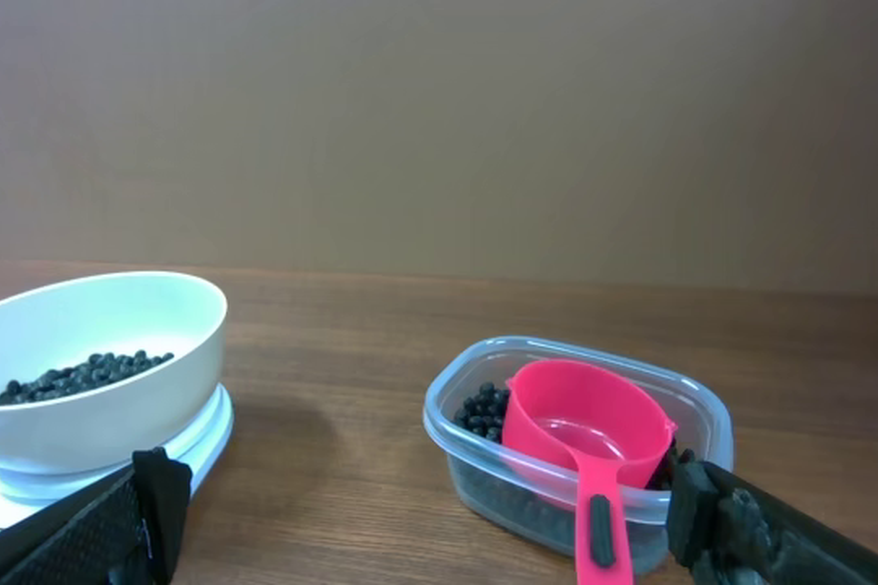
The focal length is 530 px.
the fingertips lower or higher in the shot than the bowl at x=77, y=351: Lower.
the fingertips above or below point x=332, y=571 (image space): Above.
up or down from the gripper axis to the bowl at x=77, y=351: Down.
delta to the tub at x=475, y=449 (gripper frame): Right 2.3 cm; down 11.3 cm; forward 13.9 cm.
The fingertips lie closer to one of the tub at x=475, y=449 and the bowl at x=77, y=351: the tub.
